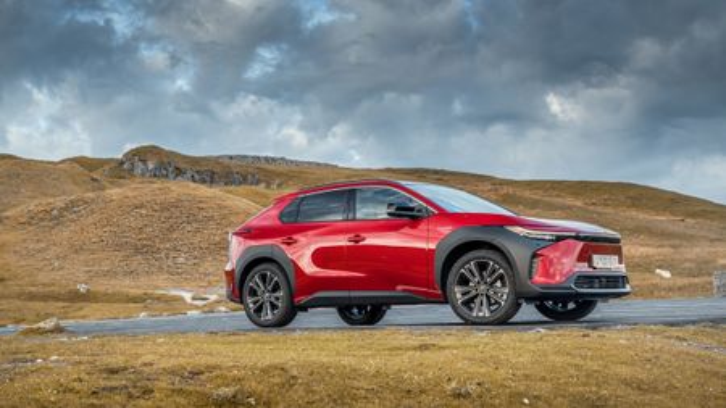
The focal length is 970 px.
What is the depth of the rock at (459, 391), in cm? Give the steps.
Endpoints: (448, 390), (473, 391)
Physical span ≈ 20.9 cm
Span in pixels = √((473 - 448)² + (391 - 390)²) = 25 px
Depth = focal length × physical span / span in pixels = 970 × 20.9 / 25 = 810.9 cm
